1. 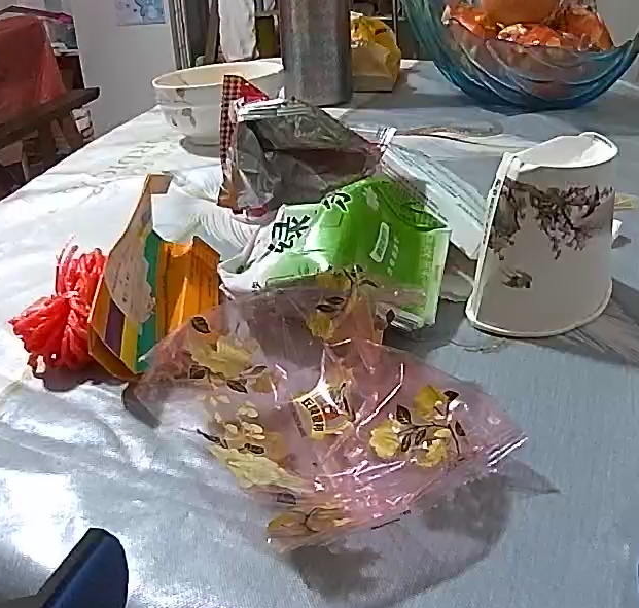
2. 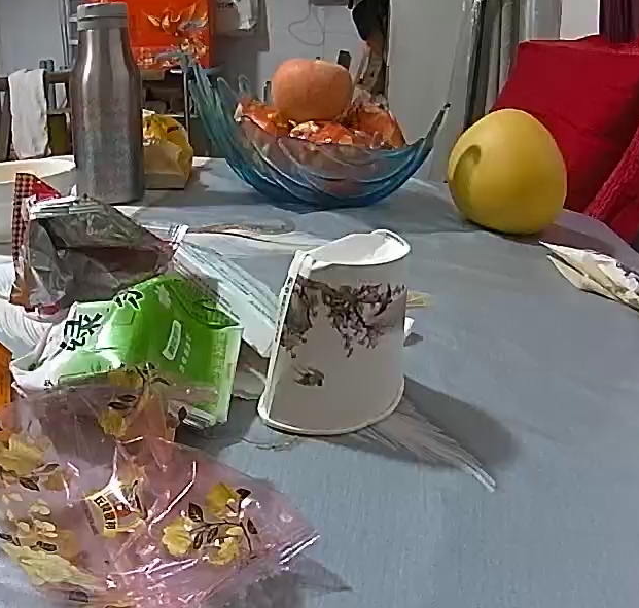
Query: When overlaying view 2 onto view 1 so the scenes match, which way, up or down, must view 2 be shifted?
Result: up
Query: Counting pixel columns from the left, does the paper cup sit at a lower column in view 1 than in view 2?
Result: no
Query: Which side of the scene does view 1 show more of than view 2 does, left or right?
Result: left
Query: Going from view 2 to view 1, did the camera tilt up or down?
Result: down
